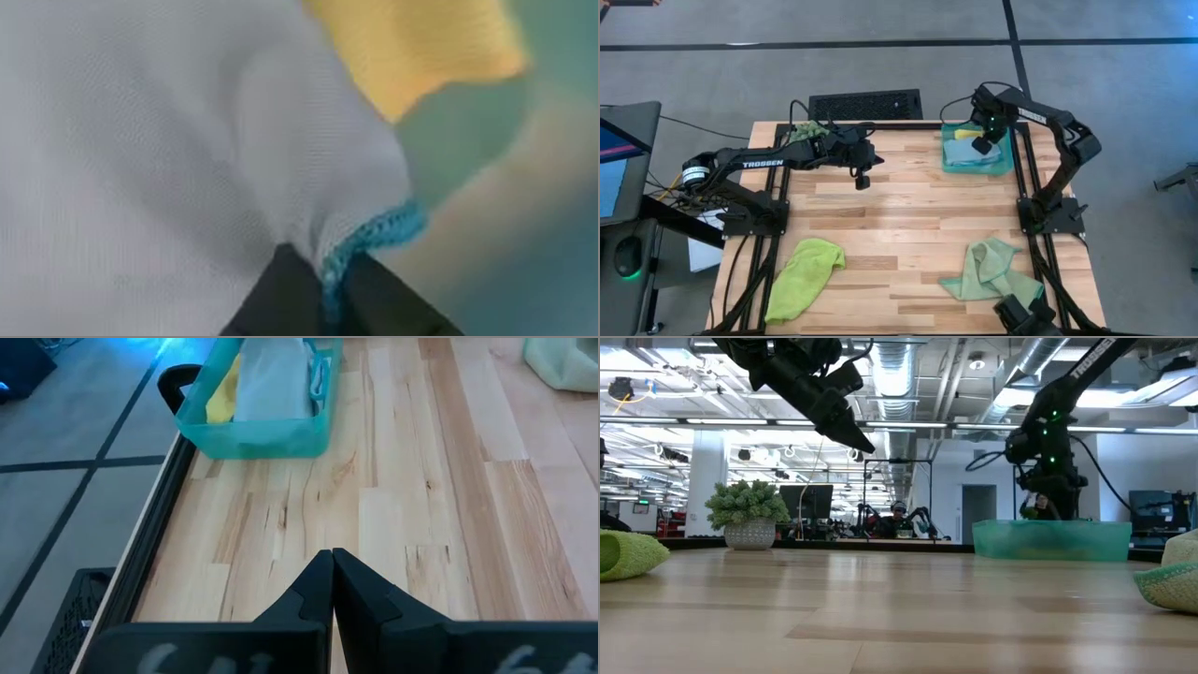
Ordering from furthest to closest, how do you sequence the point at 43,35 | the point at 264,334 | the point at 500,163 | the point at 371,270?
the point at 500,163
the point at 43,35
the point at 371,270
the point at 264,334

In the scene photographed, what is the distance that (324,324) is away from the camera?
0.281 feet

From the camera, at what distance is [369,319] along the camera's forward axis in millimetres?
77

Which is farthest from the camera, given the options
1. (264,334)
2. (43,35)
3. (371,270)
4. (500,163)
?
(500,163)

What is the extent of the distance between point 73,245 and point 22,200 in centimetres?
1.5

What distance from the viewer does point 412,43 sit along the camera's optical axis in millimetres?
155

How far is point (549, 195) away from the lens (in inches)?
7.32

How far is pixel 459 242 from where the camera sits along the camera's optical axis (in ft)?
0.61

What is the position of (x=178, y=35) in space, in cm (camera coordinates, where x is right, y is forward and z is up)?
(-2.5, 13.4, 2.8)

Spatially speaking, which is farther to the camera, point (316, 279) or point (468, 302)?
point (468, 302)

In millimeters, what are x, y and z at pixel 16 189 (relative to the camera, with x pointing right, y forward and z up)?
(-64, 142, -5)

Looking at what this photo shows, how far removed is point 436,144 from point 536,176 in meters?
0.03

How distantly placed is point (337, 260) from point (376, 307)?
1.7cm

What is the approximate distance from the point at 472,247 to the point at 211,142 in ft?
0.29

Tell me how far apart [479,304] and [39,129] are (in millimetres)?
133

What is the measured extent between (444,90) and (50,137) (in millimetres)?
96

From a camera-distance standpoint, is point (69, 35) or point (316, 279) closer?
point (316, 279)

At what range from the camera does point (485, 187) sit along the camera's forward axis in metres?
0.18

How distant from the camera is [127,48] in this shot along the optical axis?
0.443 feet

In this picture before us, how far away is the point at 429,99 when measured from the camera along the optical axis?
16.6cm

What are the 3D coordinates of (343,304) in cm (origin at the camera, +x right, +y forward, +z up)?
(0.5, 8.4, -1.7)

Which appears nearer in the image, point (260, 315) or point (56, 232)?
point (260, 315)

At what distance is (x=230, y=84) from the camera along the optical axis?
136 mm
